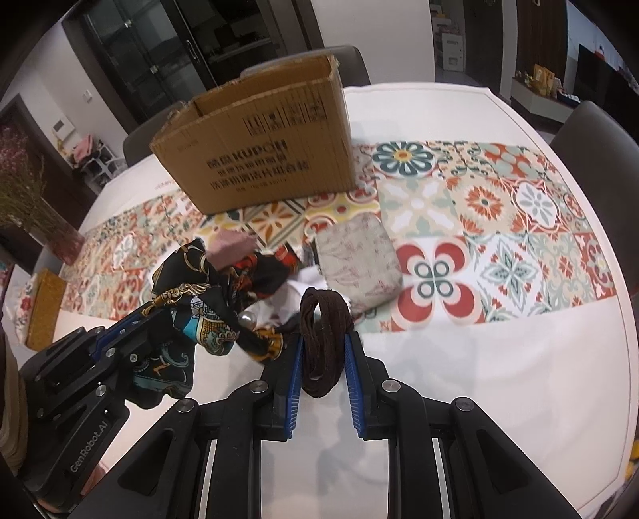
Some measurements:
I need to know: is the point at [381, 240] over 100 mm from the camera? Answer yes or no.
Yes.
Is the point at [346, 76] further away from the camera than the point at [220, 202]? Answer yes or no.
Yes.
Estimate how far the point at [220, 202] lies from the point at [425, 206] in the physical scene. I need it in millimeters.
270
How far from the point at [346, 76] is the point at [381, 240] in millimeters?
574
the depth at the point at [133, 339] in millimeters?
101
how far away is the point at [380, 467] from the point at [319, 253]
I need it in millimeters.
213
I want to know how far the point at [425, 206] is from the camera. I need it in millimeters.
263
Camera-to-point at [380, 467] range in millimeters?
155
